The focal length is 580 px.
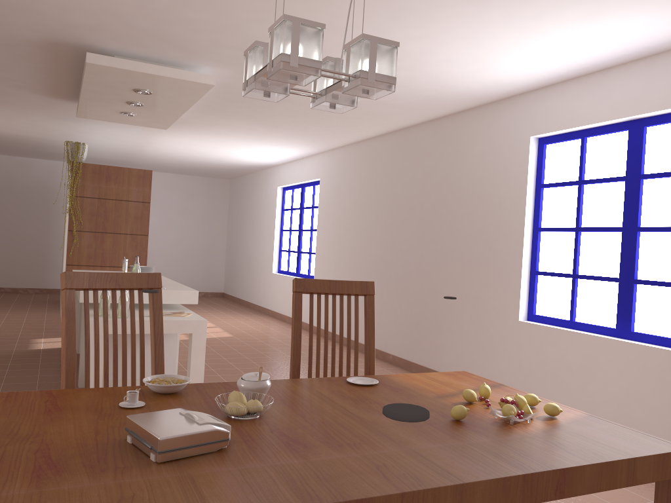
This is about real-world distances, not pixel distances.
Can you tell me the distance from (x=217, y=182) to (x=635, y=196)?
961 centimetres

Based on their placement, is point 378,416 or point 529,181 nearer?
point 378,416

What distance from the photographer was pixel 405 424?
1515mm

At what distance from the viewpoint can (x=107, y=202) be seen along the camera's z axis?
690cm

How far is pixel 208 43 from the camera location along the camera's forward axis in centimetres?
388

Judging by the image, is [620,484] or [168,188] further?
[168,188]

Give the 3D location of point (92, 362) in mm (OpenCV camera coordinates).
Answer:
(-1519, 695, 3635)

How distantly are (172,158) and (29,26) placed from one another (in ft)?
19.1

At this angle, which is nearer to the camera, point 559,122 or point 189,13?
point 189,13

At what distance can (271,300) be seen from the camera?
31.5 ft

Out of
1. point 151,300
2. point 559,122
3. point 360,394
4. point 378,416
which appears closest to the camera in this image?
point 378,416

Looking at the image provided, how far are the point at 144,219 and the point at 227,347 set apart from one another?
1.93 meters

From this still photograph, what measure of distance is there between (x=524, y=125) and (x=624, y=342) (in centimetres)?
183

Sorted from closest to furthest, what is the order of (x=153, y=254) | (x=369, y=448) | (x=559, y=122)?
1. (x=369, y=448)
2. (x=559, y=122)
3. (x=153, y=254)

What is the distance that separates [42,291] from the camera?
10846 millimetres

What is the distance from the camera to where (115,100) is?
16.7ft

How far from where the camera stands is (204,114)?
610 cm

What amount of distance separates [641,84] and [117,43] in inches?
136

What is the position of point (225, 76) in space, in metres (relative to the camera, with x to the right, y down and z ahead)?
(-0.88, -1.40, 4.62)

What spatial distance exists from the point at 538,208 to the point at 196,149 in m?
5.49

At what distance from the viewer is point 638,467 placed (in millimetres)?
1367

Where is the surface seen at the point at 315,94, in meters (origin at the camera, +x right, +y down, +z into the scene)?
(-0.06, -0.44, 1.62)

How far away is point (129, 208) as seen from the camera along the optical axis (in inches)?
276
